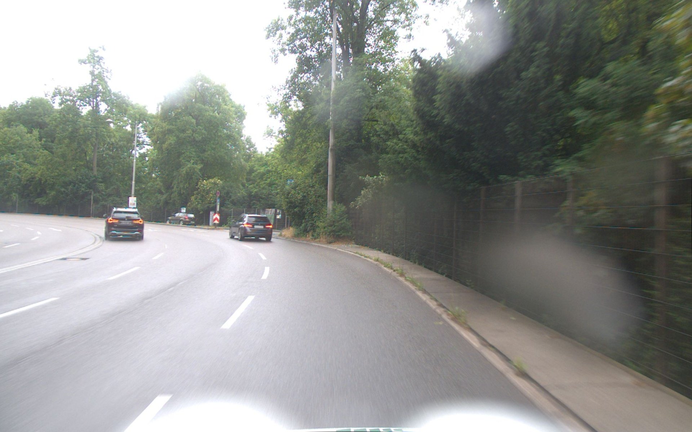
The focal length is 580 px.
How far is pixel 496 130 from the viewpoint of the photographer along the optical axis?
10056 millimetres

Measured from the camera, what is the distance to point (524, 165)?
9.51 metres

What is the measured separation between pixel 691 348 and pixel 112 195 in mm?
82576

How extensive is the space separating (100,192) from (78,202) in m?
3.50

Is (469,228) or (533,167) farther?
(469,228)

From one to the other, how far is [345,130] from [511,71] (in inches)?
924

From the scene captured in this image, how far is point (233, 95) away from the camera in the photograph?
78031mm

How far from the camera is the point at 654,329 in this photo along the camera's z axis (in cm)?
690

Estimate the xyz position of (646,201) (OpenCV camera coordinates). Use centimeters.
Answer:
(344, -13, 678)

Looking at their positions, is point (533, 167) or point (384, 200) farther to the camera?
point (384, 200)

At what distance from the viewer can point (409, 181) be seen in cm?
1562

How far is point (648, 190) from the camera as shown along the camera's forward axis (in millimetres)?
6646

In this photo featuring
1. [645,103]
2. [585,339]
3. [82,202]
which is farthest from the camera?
[82,202]

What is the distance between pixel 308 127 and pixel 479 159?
94.8 ft

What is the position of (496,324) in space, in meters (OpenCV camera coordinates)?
(1.90, 1.41, 7.68)

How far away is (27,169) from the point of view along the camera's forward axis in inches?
3130

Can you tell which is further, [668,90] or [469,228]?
[469,228]

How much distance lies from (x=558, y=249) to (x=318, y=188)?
2333cm

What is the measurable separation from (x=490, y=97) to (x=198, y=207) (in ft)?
199

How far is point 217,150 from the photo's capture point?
6973 centimetres

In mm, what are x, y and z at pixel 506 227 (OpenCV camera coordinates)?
(2549, 237, 9551)

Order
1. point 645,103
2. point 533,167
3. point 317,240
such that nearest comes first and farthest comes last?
point 645,103 < point 533,167 < point 317,240

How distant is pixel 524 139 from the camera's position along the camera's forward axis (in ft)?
34.0
